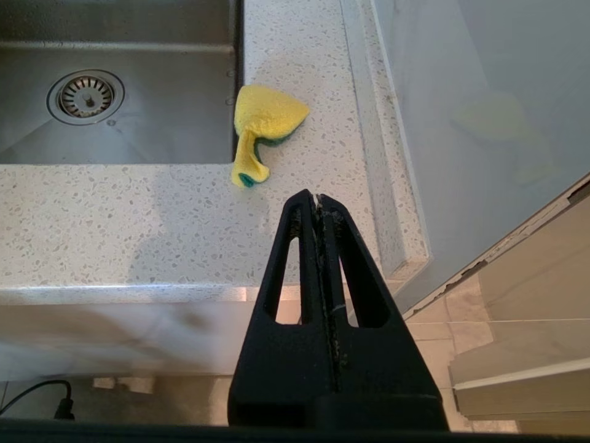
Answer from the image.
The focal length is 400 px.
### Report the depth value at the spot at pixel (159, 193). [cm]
25.2

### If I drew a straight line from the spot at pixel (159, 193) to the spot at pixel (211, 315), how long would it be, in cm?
9.2

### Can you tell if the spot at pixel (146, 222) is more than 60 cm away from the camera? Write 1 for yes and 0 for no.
0

